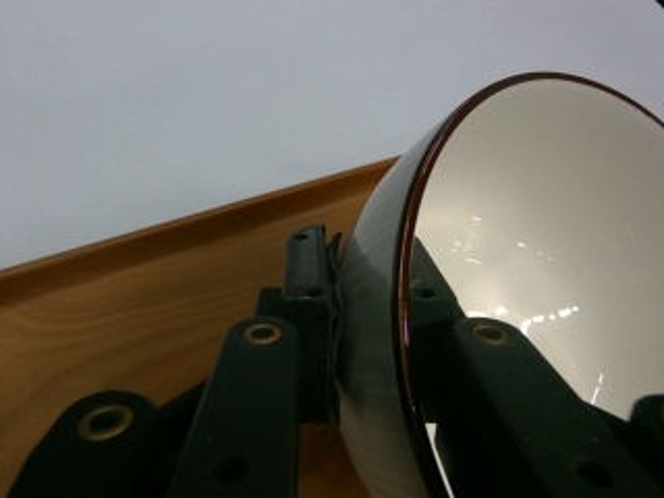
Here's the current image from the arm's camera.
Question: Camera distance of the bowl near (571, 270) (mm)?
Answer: 136

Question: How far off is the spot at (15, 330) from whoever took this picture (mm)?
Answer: 131

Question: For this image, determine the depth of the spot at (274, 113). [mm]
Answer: 215

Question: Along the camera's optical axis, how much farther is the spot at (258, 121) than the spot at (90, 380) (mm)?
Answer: 75

